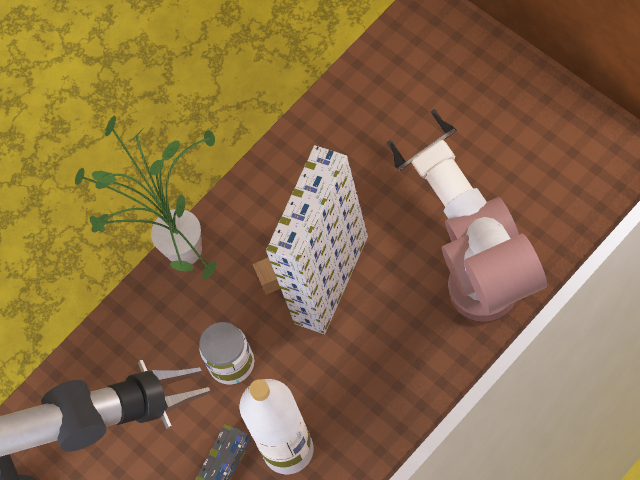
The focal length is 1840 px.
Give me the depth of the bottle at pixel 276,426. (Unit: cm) 291 cm
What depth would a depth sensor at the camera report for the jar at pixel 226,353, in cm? 312 cm
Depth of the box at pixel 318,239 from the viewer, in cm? 299 cm
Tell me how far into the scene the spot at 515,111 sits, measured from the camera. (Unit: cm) 335 cm
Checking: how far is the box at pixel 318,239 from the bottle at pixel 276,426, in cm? 31 cm
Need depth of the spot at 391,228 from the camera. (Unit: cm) 329 cm
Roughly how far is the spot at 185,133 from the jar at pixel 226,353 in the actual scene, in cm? 128 cm
